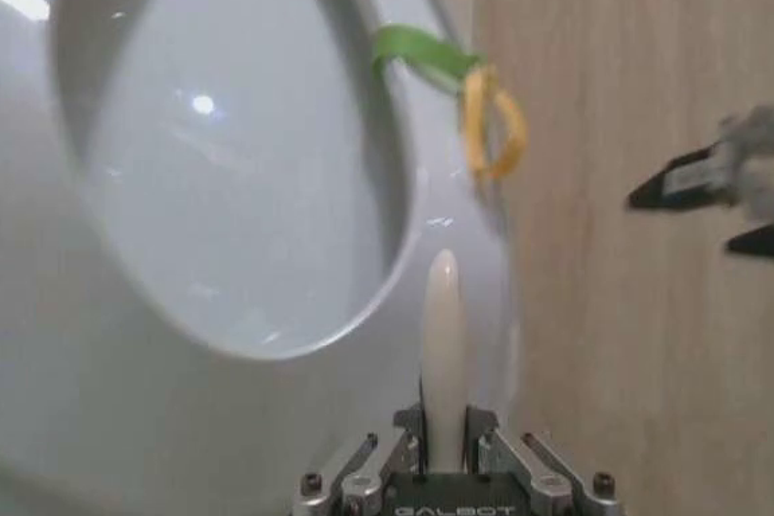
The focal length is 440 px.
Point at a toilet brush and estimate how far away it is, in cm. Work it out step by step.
Pixel: (444, 348)
Edge pixels: (422, 360), (465, 360)
Size in the image = 465 − 422 = 43 px
Real size ≈ 1.8 cm
Distance = focal length × real size / size in the image = 440 × 1.8 / 43 = 18.4 cm
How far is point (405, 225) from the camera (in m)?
0.30
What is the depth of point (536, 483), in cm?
12.4
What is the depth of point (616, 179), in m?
0.62
